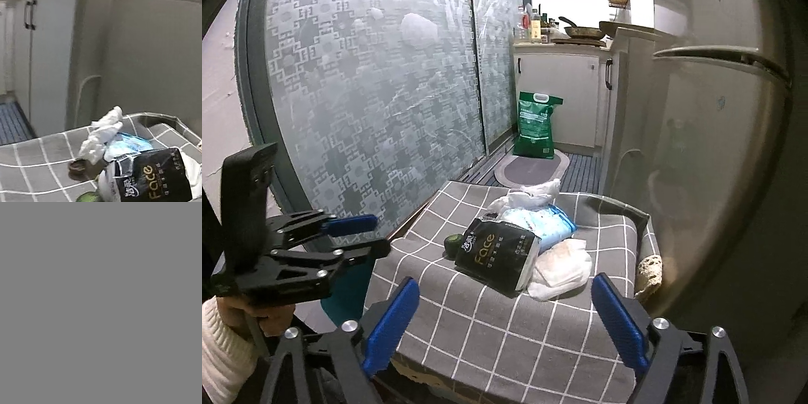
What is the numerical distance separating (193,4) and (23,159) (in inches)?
13.63

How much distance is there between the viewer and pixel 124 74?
53.1 cm

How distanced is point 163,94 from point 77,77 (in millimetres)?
288

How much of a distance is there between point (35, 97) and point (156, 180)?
846 millimetres

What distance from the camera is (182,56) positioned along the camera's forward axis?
14.90 inches

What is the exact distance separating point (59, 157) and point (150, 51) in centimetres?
28.8

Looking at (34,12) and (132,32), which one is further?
(34,12)

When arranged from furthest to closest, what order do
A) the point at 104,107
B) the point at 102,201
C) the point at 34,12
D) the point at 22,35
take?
the point at 22,35
the point at 34,12
the point at 104,107
the point at 102,201

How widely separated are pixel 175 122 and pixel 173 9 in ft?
0.659

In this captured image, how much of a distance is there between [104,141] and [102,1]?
44.9 centimetres

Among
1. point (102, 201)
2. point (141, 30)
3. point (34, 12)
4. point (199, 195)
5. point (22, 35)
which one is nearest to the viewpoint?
point (102, 201)

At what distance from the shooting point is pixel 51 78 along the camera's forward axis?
76.6cm

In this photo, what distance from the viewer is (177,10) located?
1.230 feet

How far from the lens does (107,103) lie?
1.999 feet

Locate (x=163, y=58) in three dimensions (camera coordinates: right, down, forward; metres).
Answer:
(0.113, -0.083, 0.419)

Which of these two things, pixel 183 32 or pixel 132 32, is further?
pixel 132 32

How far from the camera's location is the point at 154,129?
0.344m

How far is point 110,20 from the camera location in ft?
1.966

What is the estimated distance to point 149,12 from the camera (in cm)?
43.8

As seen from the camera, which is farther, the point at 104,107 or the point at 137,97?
the point at 104,107

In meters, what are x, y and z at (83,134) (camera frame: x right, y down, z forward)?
(-0.022, 0.042, 0.293)

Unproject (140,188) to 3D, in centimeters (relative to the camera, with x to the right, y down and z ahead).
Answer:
(3.4, 7.2, 18.3)

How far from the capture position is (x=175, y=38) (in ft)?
1.268
